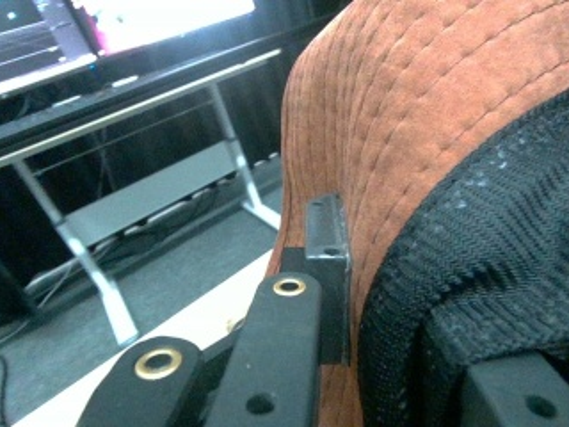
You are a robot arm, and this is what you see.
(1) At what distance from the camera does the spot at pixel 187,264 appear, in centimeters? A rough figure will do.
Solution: 173 cm
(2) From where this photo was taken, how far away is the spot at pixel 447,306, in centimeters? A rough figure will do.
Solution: 6 cm
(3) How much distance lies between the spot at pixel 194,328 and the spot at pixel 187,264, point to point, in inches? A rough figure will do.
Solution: 52 in
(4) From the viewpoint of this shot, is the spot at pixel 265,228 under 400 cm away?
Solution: yes
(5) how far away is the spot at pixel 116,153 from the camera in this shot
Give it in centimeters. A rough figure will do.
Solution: 179 cm
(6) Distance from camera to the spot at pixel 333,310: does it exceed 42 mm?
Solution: yes
